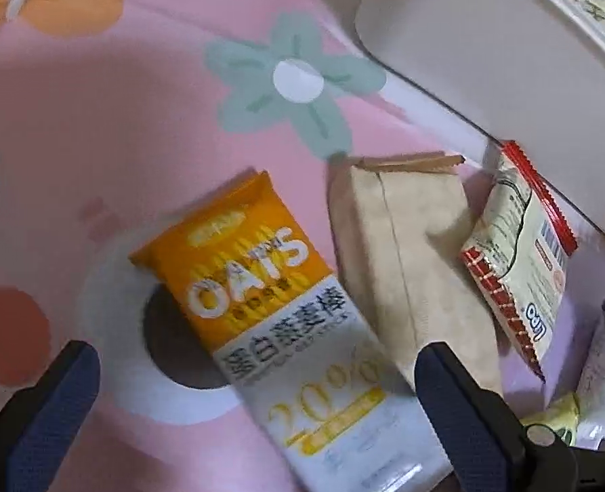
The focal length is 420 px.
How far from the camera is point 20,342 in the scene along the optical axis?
11.2 cm

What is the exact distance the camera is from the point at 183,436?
0.122 meters

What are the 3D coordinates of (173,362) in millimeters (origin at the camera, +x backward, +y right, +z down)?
(-126, -41, 38)

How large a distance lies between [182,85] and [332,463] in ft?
0.461

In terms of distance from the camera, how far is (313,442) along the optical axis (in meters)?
0.106

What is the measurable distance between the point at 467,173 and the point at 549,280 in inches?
2.35

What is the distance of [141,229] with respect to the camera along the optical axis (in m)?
0.132

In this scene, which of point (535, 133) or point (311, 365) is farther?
point (535, 133)

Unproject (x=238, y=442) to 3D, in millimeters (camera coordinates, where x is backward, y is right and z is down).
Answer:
(-127, -20, 65)

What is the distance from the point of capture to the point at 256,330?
11.4 centimetres

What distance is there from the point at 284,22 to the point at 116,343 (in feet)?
0.489

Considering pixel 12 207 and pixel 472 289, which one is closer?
pixel 12 207

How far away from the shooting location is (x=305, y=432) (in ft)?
0.351

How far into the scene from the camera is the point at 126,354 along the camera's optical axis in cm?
12.2

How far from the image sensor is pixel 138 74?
14.3 cm

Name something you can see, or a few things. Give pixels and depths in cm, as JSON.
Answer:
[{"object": "brown paper pack", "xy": [404, 262], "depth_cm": 14.1}, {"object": "bin", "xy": [526, 45], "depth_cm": 12.5}]

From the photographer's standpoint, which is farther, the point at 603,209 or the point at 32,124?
the point at 603,209

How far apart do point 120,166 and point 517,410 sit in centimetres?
19.3
